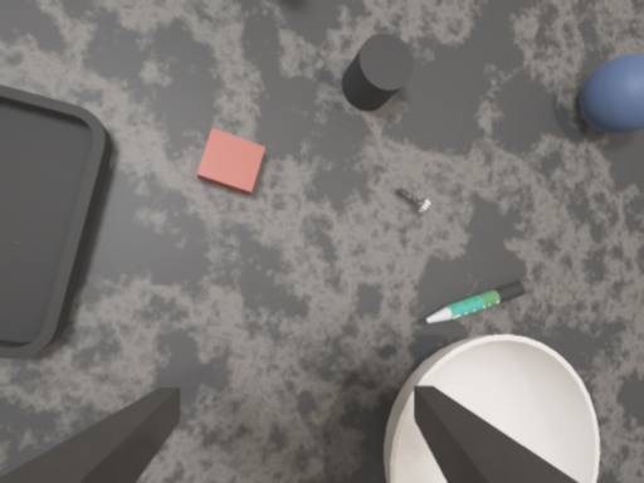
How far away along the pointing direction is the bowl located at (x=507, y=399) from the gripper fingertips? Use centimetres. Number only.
15.2

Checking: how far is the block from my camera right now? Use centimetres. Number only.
24.5

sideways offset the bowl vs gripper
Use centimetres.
right by 14.2

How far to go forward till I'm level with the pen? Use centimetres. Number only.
14.9

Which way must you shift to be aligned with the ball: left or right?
right

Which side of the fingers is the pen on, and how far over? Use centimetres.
right by 12.3

